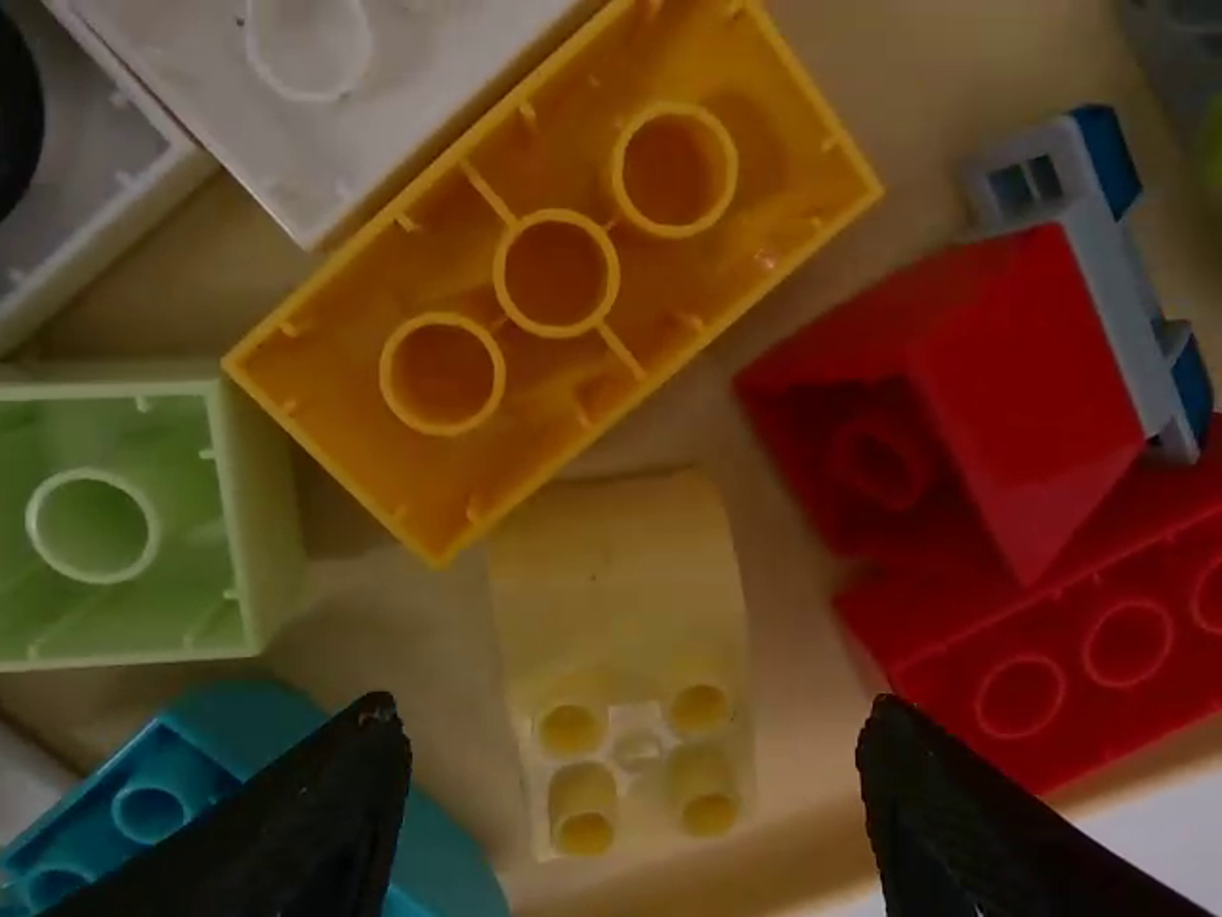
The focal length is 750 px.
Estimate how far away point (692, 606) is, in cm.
9.7
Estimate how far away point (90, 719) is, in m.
0.110
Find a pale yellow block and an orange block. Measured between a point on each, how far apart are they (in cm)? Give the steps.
Pale yellow block: pixel (621, 652), depth ≈ 9.6 cm
Orange block: pixel (556, 274), depth ≈ 8.4 cm
Offset in the image plane ≈ 4.6 cm
Depth offset = 9.6 - 8.4 = 1.2 cm
Straight-line distance = sqrt(offset in the image plane^2 + depth offset^2) = sqrt(4.6^2 + 1.2^2) = 4.8 cm
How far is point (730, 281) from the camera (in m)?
0.085
